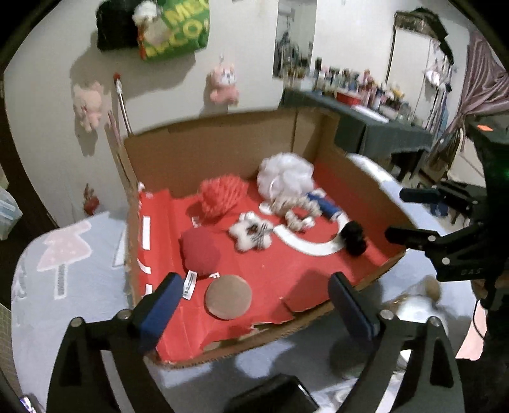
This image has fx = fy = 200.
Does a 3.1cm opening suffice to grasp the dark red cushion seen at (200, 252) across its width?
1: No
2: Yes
1
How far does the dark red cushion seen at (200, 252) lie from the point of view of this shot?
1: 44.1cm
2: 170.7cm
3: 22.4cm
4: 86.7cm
3
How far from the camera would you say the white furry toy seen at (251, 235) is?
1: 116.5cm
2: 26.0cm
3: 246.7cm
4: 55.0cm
2
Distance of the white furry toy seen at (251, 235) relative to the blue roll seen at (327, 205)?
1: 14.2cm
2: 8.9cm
1
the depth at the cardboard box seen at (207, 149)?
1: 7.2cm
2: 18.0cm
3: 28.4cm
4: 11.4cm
3
